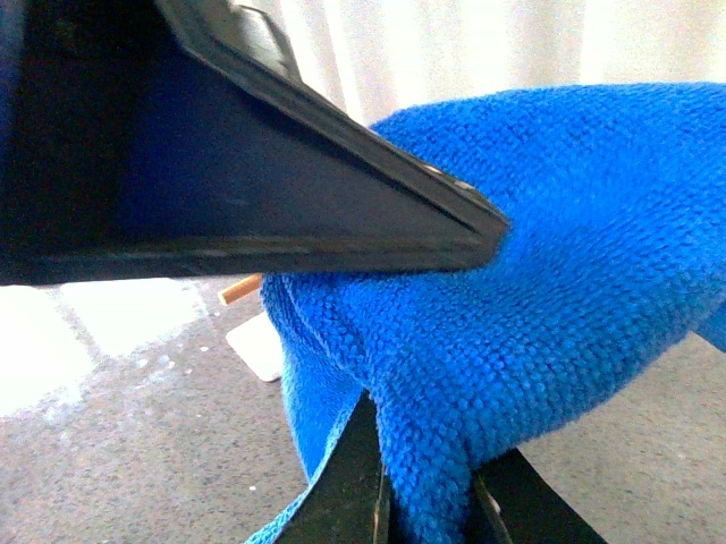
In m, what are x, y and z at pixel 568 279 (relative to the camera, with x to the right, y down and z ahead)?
(0.037, 0.000, 0.081)

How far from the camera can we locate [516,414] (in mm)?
65

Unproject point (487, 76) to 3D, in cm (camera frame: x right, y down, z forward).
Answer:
(15.6, -25.4, 56.7)

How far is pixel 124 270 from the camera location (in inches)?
3.30

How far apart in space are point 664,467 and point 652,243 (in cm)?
33.8

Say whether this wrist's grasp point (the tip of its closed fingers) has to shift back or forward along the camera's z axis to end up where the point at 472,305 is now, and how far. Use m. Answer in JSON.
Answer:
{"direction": "back", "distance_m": 0.021}

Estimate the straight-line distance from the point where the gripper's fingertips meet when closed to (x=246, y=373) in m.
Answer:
0.45

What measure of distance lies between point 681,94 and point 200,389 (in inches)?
20.25

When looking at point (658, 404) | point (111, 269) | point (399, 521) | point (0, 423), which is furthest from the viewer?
point (0, 423)

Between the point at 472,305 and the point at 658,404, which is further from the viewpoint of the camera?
the point at 658,404

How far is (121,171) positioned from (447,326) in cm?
6.5

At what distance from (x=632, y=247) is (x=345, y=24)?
2.415ft

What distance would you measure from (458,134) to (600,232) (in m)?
0.04

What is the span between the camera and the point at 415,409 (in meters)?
0.07

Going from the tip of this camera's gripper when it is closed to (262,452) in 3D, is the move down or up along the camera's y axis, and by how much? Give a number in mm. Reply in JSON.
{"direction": "down", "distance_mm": 141}

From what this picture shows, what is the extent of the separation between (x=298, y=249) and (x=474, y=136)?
52 millimetres

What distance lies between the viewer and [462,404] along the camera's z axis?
0.07 metres

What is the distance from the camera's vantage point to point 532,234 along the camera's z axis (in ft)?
0.31

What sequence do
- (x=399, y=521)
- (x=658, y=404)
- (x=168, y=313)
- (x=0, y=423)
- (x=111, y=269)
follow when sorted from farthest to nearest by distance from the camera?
(x=168, y=313) → (x=0, y=423) → (x=658, y=404) → (x=111, y=269) → (x=399, y=521)

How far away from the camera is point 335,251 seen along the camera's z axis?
0.08 meters

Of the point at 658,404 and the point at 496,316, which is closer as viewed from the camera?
the point at 496,316

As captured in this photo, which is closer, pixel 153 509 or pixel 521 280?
pixel 521 280

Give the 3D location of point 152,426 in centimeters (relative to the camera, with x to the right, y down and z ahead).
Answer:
(-22.5, 15.9, 47.9)

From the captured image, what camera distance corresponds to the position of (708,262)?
0.08m

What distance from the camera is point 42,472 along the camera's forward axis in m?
0.45

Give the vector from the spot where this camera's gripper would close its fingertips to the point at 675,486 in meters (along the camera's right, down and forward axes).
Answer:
(0.215, 0.127, 0.218)

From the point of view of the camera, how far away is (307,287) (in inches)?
3.68
